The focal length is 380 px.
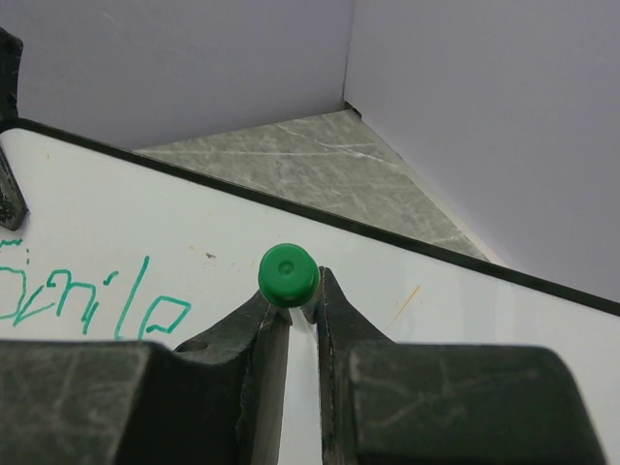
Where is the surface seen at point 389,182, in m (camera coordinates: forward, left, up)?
(0.572, -0.108, 0.071)

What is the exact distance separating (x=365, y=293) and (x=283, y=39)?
560mm

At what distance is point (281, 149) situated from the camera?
612 mm

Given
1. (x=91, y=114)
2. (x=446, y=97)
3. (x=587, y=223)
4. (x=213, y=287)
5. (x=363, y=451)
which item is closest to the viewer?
(x=363, y=451)

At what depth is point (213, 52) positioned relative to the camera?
58.7 centimetres

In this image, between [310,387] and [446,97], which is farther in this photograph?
[446,97]

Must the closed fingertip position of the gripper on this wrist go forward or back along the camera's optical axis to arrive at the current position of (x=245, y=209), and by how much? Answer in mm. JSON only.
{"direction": "forward", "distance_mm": 51}

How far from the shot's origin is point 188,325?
202 mm

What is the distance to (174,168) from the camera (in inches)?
8.14

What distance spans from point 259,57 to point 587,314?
596mm

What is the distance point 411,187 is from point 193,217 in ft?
1.377

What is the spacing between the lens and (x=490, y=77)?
43.9cm

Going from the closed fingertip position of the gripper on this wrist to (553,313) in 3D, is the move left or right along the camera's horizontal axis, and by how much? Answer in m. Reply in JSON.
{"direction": "right", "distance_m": 0.115}

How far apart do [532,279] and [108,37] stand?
1.916ft

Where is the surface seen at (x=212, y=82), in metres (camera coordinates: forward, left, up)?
(0.618, 0.171, 0.239)

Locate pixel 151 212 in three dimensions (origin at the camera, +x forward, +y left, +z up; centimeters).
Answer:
(20.8, 9.1, 0.9)

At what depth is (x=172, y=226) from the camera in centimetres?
20.6

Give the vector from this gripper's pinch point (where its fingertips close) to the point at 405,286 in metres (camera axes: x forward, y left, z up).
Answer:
(0.037, -0.048, -0.009)

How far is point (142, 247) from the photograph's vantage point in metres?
0.208

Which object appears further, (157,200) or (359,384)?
(157,200)

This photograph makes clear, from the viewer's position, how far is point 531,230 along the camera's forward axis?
44.5 centimetres

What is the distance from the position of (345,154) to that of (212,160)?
0.683ft

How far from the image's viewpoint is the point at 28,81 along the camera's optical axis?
50.4 centimetres

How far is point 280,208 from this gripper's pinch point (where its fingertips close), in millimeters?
58

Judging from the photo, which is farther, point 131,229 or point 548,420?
point 131,229

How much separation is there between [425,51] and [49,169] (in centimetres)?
47.7

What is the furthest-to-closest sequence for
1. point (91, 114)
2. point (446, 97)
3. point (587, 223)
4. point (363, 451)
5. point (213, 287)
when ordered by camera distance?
point (91, 114)
point (446, 97)
point (587, 223)
point (213, 287)
point (363, 451)
